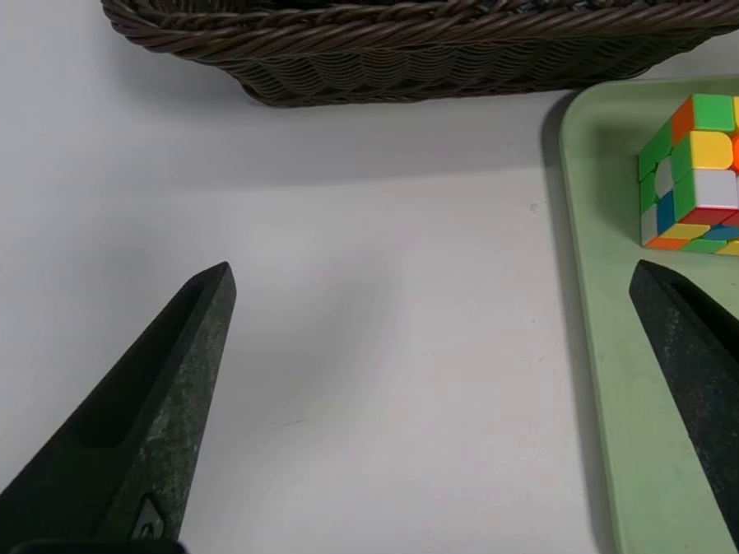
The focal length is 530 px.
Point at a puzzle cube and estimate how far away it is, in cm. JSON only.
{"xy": [729, 179], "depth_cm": 22.8}
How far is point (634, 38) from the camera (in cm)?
23.8
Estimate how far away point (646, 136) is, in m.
0.296
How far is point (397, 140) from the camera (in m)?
0.302
